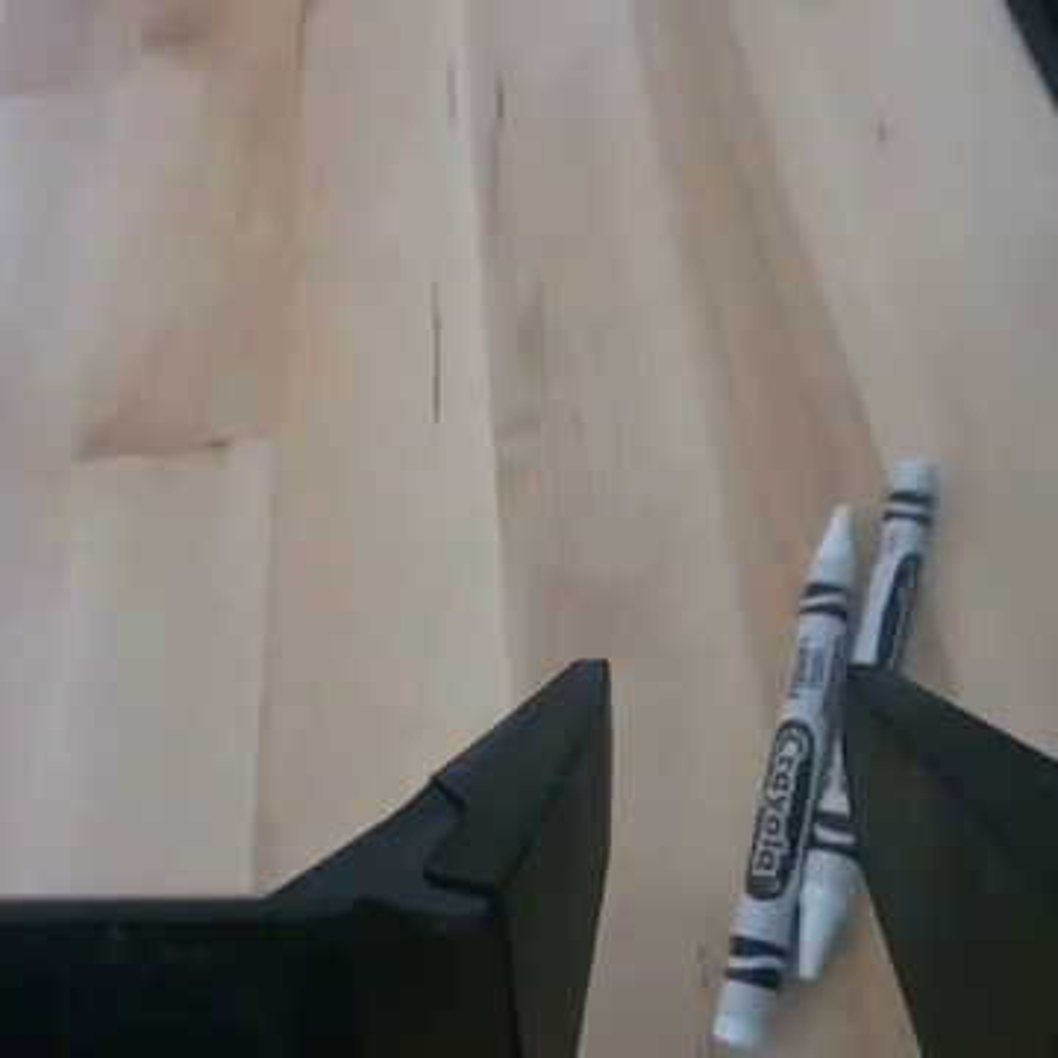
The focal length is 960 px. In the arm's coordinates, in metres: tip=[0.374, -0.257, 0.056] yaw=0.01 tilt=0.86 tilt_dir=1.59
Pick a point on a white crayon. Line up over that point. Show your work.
White crayon: pixel (789, 797)
Going straight down, the gripper lands at: (712, 815)
Error right in the image ≈ 0.012 m
Error up in the image ≈ 0.001 m
Image right, in the arm's axes = (cos(yaw), sin(yaw)) = (cos(0.01), sin(0.01)) = (1.000, 0.010)
Image up, in the arm's axes = (-sin(yaw), cos(yaw)) = (-0.010, 1.000)
Move = error right × image right + error up × image up = 0.012 × (1.000, 0.010) + 0.001 × (-0.010, 1.000) = (0.012, 0.001) m
Target = tip + move = (0.374, -0.257) + (0.012, 0.001) = (0.386, -0.256) m
Distance to move = √(0.012² + 0.001²) = 0.012 m
Already lined up (within 0.02 m)? 0.012 < 0.02, so yes
